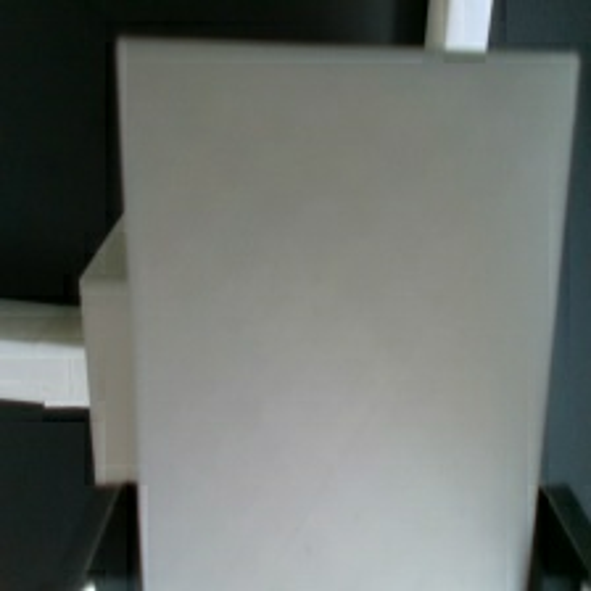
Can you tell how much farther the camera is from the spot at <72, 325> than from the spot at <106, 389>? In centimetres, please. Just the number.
10.9
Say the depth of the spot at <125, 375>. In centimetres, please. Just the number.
11.0
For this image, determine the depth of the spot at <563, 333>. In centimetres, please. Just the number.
26.8
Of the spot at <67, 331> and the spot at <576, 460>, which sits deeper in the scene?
spot at <576, 460>
